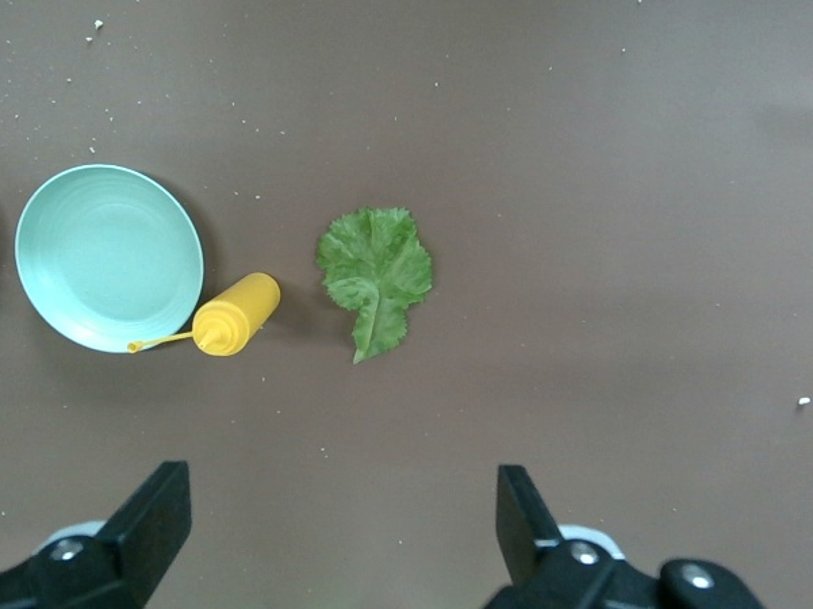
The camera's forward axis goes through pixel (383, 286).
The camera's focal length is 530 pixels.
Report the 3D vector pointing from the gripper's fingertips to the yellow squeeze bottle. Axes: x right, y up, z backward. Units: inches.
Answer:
[-4.3, 1.5, -10.3]
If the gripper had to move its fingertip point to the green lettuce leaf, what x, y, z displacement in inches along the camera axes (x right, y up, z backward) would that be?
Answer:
[0.1, 2.9, -15.1]
